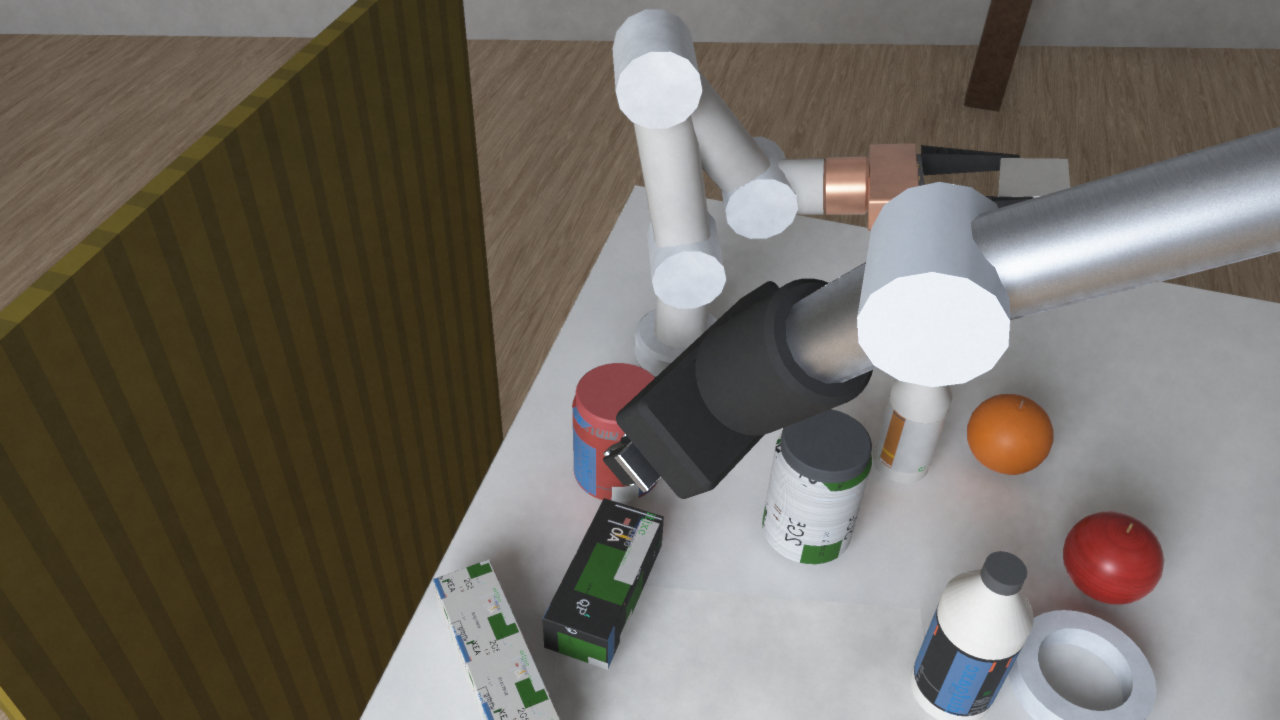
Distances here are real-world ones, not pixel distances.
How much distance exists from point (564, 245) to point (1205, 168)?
81.25 inches

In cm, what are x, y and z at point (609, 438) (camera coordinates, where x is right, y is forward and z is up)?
(-2.8, 93.0, -7.1)

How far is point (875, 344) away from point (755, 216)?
0.699 meters

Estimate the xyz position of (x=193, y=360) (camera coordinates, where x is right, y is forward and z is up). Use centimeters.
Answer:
(-39.3, 90.6, 0.0)

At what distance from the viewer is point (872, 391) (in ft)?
3.674

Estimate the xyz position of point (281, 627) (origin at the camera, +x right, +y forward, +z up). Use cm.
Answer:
(-40.9, 117.4, -30.5)

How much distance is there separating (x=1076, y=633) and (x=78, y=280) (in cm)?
84.9

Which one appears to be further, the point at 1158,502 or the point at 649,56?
the point at 1158,502

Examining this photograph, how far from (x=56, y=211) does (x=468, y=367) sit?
1400 mm

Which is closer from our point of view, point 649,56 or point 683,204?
point 649,56

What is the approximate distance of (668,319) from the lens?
3.566 ft

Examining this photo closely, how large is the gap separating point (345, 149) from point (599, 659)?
594 millimetres

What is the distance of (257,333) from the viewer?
99.7cm

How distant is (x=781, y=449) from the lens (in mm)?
893

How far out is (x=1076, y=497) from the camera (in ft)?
3.343

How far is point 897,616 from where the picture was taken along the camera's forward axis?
35.94 inches

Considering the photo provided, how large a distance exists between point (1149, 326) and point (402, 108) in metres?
0.913

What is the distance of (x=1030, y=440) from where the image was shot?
988 millimetres

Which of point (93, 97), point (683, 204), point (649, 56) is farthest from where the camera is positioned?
point (93, 97)

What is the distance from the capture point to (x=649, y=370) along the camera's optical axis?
1122 millimetres

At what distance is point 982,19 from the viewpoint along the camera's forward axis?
3.102 metres

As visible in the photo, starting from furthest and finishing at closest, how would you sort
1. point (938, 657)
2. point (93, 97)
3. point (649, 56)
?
1. point (93, 97)
2. point (649, 56)
3. point (938, 657)

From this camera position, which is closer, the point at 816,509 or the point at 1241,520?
the point at 816,509
